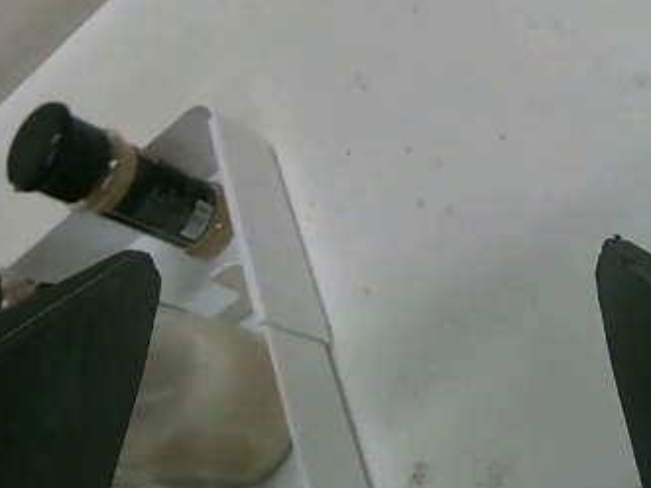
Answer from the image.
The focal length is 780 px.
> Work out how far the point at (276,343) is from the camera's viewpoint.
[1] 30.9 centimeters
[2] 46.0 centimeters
[1] 30.9 centimeters
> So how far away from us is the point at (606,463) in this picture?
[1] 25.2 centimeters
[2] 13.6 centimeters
[1] 25.2 centimeters
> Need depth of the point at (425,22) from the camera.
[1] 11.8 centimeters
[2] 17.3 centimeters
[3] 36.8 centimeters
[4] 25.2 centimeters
[3] 36.8 centimeters
